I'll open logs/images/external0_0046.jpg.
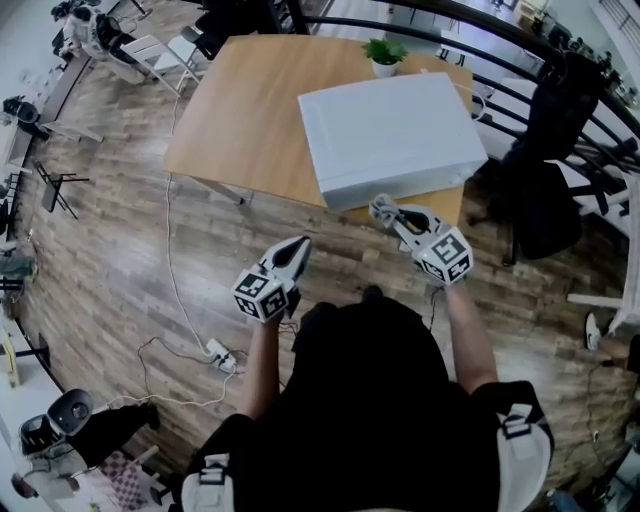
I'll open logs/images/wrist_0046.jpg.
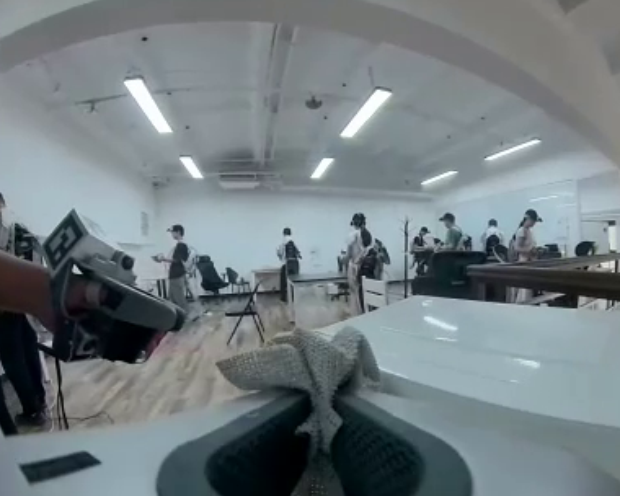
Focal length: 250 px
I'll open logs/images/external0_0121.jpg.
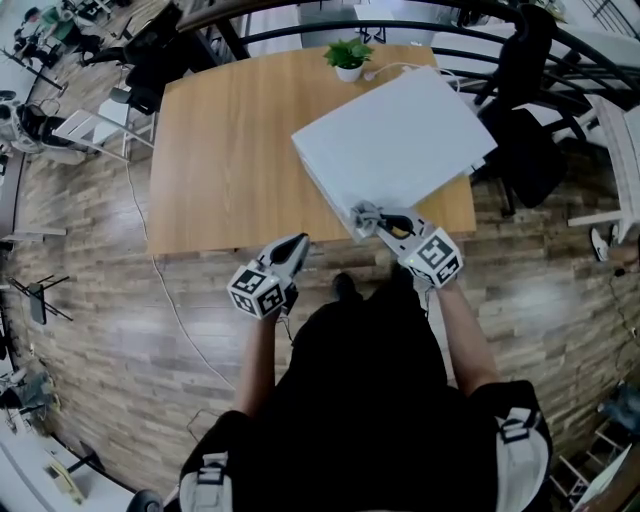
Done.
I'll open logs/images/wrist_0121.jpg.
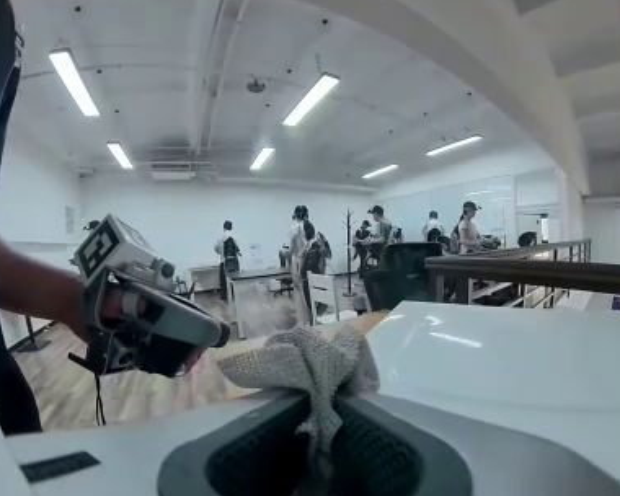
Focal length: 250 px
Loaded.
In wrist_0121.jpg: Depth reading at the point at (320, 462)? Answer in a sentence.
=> The image puts the point at (320, 462) at a depth of 0.3 ft.
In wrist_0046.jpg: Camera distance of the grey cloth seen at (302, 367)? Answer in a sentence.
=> The distance between the lens and the grey cloth seen at (302, 367) is 0.3 ft.
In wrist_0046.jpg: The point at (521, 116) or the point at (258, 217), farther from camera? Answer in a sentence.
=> Of the pair the point at (521, 116) and the point at (258, 217), the one farther out is the point at (258, 217).
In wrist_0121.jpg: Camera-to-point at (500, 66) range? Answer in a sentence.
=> The image puts the point at (500, 66) at a depth of 4.1 ft.
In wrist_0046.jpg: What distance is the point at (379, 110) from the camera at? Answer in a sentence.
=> From the lens, the point at (379, 110) is about 13.3 ft away.
